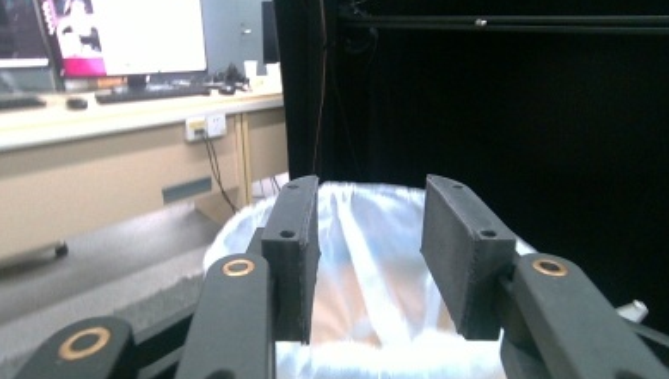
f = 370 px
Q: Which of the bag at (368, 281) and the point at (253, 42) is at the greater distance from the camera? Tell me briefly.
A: Probably the point at (253, 42).
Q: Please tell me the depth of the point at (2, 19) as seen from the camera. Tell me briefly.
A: 4.2 feet.
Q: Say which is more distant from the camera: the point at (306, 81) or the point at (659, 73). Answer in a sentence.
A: The farther one is the point at (306, 81).
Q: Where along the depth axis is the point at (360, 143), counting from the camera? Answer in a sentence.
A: The camera is 5.1 feet from the point at (360, 143).
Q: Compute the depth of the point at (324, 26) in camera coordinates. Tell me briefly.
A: 4.5 feet or so.
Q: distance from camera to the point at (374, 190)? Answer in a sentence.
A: It's roughly 1.2 feet from the lens.
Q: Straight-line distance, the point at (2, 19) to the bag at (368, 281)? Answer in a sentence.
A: They're about 5.4 feet apart.
